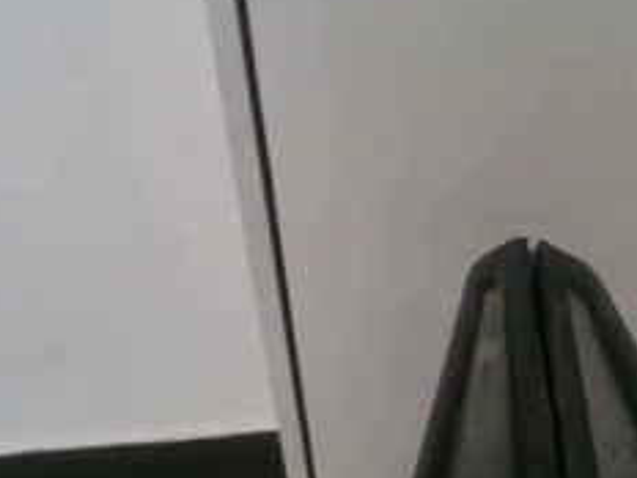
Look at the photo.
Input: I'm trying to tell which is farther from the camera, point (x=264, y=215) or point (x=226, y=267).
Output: That would be point (x=226, y=267).
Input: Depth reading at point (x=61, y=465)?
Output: Looks like 809 millimeters.
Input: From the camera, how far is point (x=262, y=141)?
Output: It's 312 millimeters away.
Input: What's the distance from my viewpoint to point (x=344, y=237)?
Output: Approximately 338 millimeters.
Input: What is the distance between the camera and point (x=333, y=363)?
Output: 372 millimeters or so.
